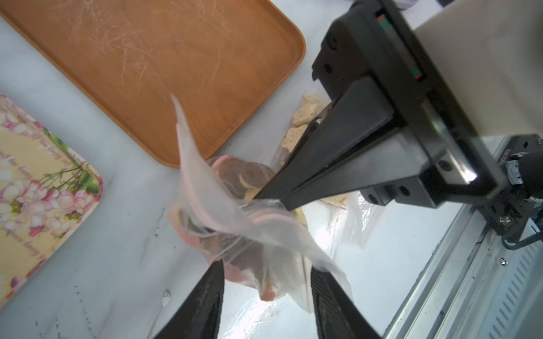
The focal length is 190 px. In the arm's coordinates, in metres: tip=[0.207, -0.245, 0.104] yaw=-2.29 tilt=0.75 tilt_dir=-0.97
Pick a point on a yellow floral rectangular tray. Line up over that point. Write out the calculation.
Yellow floral rectangular tray: pixel (49, 182)
Spot straight below the gripper: (246, 246)
Error right in the picture ~ -0.163 m
Error up in the picture ~ 0.051 m
Picture right, in the arm's axes = (cos(yaw), sin(yaw)) = (cos(-2.29), sin(-2.29)) = (-0.659, -0.752)
Picture up, in the arm's axes = (-sin(yaw), cos(yaw)) = (0.752, -0.659)
Move = error right * picture right + error up * picture up = -0.163 * (-0.659, -0.752) + 0.051 * (0.752, -0.659) = (0.146, 0.089) m
Goal = tip + move = (0.207, -0.245) + (0.146, 0.089) = (0.353, -0.156) m
Distance to move = sqrt(0.146**2 + 0.089**2) = 0.171 m
Lined up before the move (within 0.02 m)? 0.171 >= 0.02, so no
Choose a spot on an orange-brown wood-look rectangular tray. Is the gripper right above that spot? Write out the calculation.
Orange-brown wood-look rectangular tray: pixel (215, 52)
Spot straight below the gripper: (246, 246)
Error right in the picture ~ -0.041 m
Error up in the picture ~ 0.194 m
Picture right, in the arm's axes = (cos(yaw), sin(yaw)) = (cos(-2.29), sin(-2.29)) = (-0.659, -0.752)
Picture up, in the arm's axes = (-sin(yaw), cos(yaw)) = (0.752, -0.659)
Move = error right * picture right + error up * picture up = -0.041 * (-0.659, -0.752) + 0.194 * (0.752, -0.659) = (0.173, -0.097) m
Goal = tip + move = (0.207, -0.245) + (0.173, -0.097) = (0.380, -0.342) m
Distance to move = sqrt(0.173**2 + (-0.097)**2) = 0.198 m
Lined up (within 0.02 m)? 0.198 >= 0.02, so no
